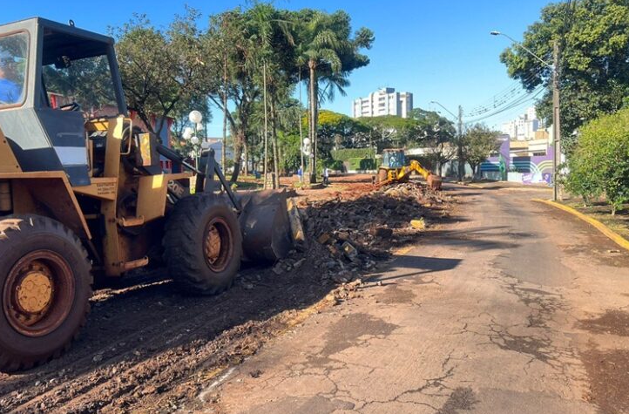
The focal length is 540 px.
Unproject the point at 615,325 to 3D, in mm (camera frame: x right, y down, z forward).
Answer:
(3430, 1352, 6299)

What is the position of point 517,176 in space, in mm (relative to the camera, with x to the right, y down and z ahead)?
(20707, -3122, 56171)

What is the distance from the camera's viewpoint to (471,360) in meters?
5.01

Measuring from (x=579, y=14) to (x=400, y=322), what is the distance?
33487 mm

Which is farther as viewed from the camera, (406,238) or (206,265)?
(406,238)

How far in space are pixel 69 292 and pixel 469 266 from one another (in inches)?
276

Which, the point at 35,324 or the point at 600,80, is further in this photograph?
the point at 600,80

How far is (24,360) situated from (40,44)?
2.95 meters

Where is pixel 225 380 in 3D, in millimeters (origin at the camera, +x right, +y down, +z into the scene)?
(-733, 1420, 4397)

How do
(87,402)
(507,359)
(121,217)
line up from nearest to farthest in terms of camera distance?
1. (87,402)
2. (507,359)
3. (121,217)

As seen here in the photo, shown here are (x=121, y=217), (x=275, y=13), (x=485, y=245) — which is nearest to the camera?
(x=121, y=217)

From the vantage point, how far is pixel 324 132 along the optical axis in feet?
230

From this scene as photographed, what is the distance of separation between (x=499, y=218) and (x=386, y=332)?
43.9 ft

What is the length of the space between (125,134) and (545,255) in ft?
28.0

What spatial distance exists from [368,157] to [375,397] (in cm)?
6756

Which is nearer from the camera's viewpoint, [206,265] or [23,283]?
[23,283]

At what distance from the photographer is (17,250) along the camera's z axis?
4.12m

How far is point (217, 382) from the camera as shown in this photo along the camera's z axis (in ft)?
14.3

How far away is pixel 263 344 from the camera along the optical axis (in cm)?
529

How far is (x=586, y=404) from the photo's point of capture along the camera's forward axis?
4174 millimetres

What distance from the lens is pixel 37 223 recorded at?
441 centimetres

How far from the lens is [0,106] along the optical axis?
5.10 meters

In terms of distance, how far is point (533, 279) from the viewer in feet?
28.5
